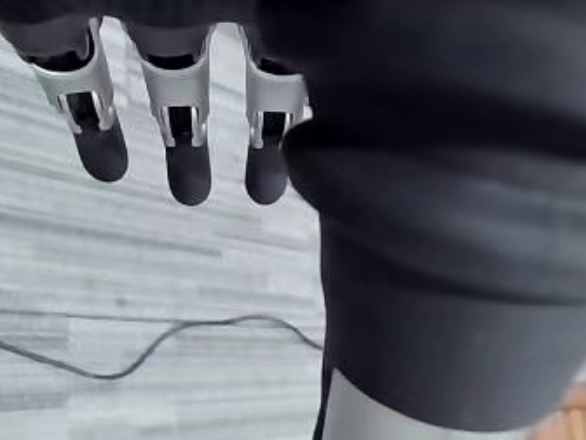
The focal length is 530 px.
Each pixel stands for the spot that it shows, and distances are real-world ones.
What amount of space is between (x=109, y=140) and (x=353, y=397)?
0.12 metres

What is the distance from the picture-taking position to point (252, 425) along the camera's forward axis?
0.76 m

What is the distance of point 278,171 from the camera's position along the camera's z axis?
6.93 inches

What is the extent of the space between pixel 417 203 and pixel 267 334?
777 mm

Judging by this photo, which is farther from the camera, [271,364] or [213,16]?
[271,364]

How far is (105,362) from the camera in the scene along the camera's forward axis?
2.108ft

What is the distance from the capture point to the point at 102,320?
654 millimetres

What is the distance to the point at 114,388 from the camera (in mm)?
641

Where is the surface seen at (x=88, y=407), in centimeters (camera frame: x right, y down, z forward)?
(-24.6, 22.5, 61.6)

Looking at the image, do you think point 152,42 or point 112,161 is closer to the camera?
point 152,42

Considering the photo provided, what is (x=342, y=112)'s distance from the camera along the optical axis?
63 mm

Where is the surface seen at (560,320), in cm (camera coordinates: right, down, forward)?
(3.4, 1.3, 6.6)

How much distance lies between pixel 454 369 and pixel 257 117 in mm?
104

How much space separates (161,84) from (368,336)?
0.10 metres

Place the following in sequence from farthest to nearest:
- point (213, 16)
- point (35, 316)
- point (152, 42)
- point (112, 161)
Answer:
1. point (35, 316)
2. point (112, 161)
3. point (152, 42)
4. point (213, 16)

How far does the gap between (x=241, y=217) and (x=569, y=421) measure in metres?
0.73

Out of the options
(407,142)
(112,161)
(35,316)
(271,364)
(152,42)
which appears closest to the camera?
(407,142)

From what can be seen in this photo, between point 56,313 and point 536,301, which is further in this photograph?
point 56,313

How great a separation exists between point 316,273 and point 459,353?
0.84 metres

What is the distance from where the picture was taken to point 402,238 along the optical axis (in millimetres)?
62

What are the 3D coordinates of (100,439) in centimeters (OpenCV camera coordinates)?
(-23.3, 26.5, 61.6)

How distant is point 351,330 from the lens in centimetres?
7.7

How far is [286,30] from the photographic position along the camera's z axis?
6.3cm
